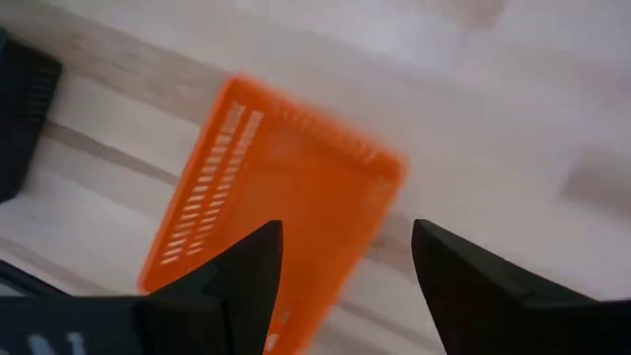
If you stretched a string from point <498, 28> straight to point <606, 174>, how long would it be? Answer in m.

0.113

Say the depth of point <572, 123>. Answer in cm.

19.7

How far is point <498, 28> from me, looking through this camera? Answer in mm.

200

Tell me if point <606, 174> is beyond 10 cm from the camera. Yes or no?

yes

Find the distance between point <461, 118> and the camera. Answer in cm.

21.0

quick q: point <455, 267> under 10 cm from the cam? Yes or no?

yes

